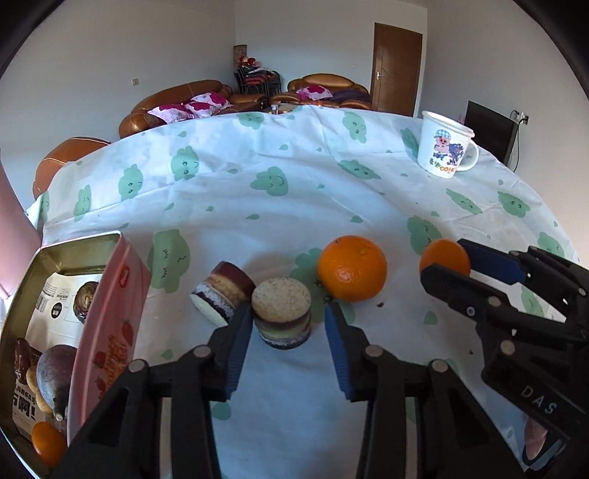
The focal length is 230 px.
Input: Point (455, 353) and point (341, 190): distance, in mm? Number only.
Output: 200
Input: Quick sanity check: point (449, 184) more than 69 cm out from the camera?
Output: Nope.
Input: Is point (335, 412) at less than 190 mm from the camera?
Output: Yep.
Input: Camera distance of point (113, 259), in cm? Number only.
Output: 11.6
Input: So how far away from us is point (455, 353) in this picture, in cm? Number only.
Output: 11.4
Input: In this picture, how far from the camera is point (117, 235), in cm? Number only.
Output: 13.4
